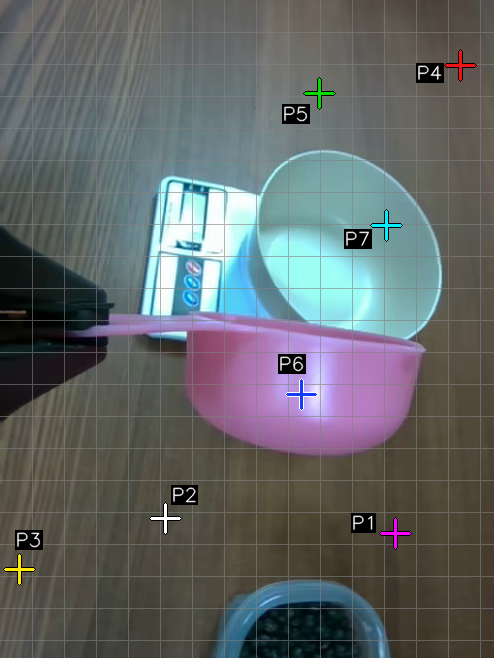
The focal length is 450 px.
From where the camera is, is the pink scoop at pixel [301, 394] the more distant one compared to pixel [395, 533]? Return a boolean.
False

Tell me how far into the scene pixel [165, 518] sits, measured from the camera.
~0.337 metres

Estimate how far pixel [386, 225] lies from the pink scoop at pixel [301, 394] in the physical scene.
~0.332 metres

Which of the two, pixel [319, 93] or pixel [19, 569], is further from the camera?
Pixel [319, 93]

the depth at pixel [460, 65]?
~0.661 metres

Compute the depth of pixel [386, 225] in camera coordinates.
~0.399 metres

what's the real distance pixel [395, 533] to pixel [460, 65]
~0.666 metres

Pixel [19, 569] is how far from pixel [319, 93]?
~0.557 metres

